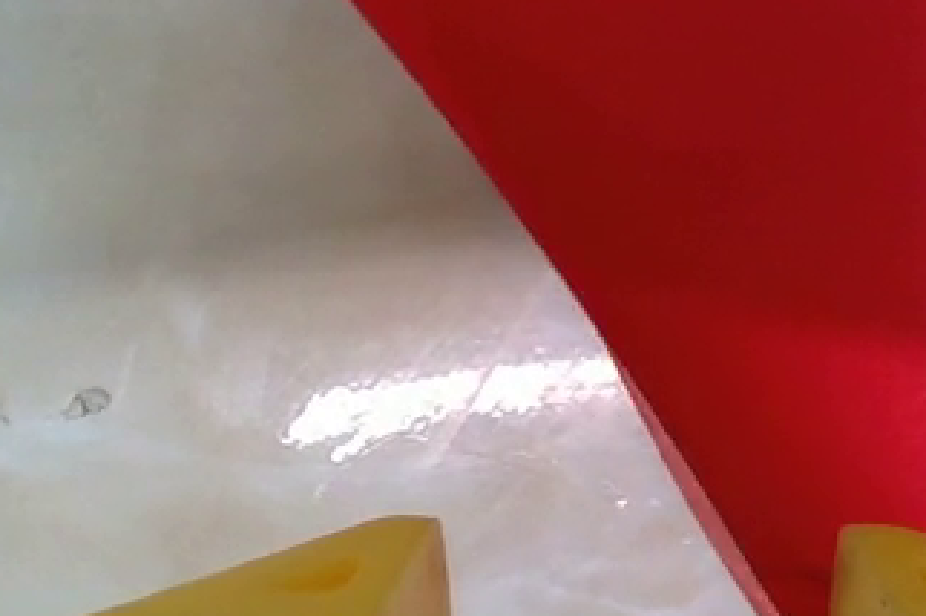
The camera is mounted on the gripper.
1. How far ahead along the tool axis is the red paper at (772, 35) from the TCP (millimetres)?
48 mm
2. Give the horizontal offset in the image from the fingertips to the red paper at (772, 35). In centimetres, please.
1.4 cm to the right
